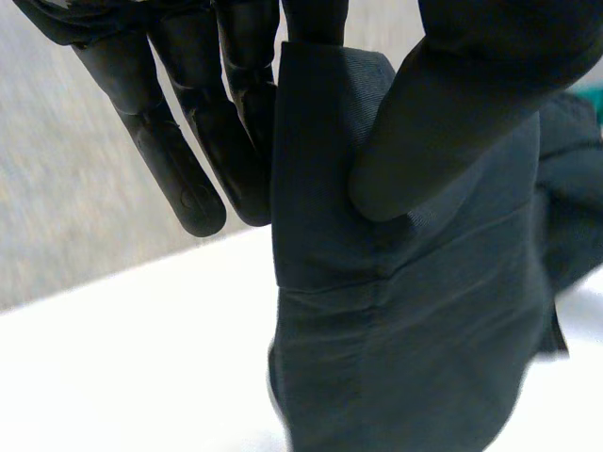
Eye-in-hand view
Along the viewing direction, how far away is pixel (82,214)? A rough figure will do. Spell it out. Six hundred thirty-nine millimetres
Along the viewing direction, how far away is pixel (86,314)? A rough figure will do. Spell it out. Five hundred ninety-nine millimetres
Along the viewing direction, how far away is pixel (8,271)? A rough figure will do. Spell it out. Six hundred eight millimetres
Along the viewing direction, how far away is pixel (52,248)? A rough figure will do. Spell it out. Six hundred thirty millimetres
Along the viewing direction, how far away is pixel (104,341)? A rough figure will do. Spell it out. Five hundred forty-four millimetres
